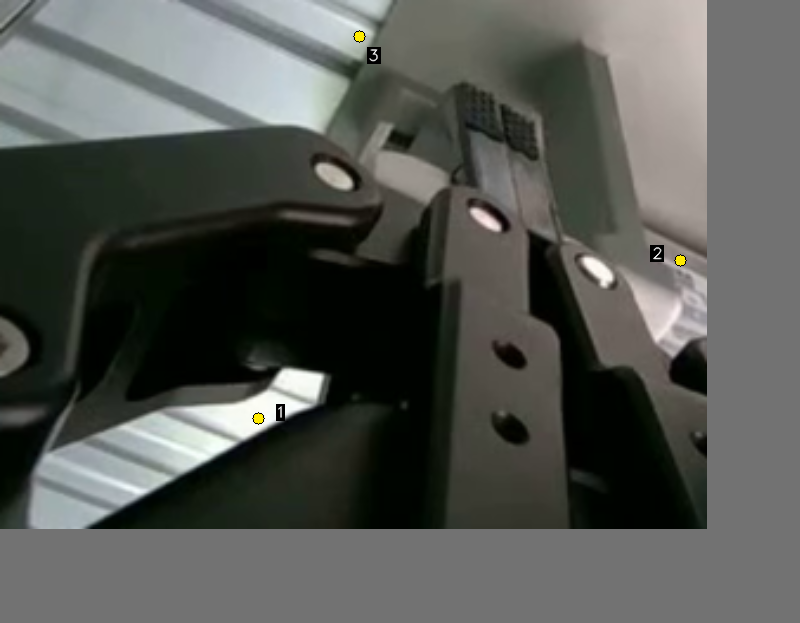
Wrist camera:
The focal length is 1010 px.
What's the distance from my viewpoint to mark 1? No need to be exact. It's about 48 centimetres away.
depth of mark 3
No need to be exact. 36 centimetres.
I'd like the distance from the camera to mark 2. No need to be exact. Looks like 38 centimetres.
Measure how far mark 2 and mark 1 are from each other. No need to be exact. My estimate is 21 centimetres.
